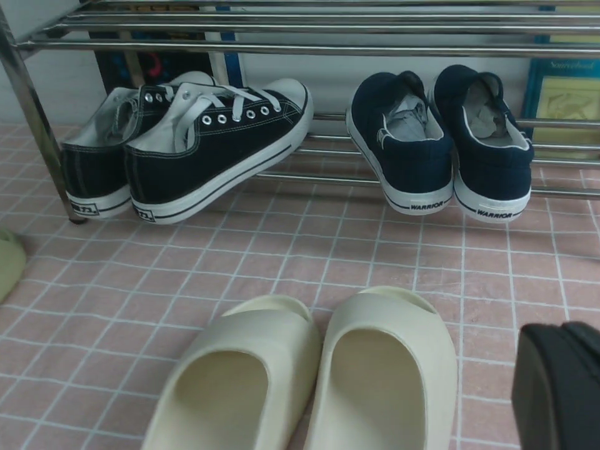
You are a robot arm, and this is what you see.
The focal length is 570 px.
the point at (216,154) distance to camera	60.4 cm
the point at (369,225) camera depth	67.4 cm
viewer distance to the point at (111,315)	60.3 cm
